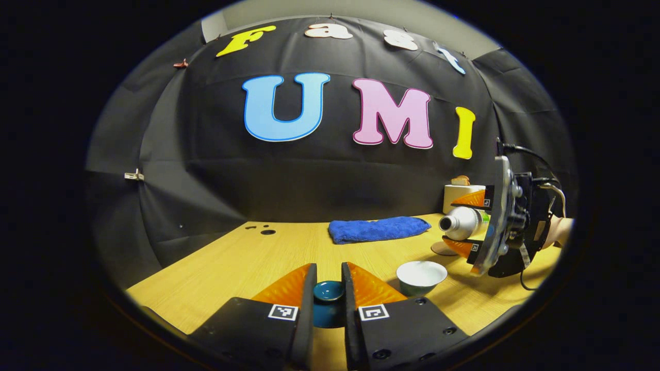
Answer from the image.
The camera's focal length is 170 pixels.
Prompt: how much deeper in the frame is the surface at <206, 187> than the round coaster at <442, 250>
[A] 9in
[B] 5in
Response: A

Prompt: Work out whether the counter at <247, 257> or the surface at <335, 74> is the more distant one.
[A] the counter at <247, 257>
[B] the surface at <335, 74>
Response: B

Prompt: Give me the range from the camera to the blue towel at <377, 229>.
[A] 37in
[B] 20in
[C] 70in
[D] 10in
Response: B

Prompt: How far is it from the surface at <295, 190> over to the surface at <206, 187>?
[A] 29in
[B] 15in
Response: B

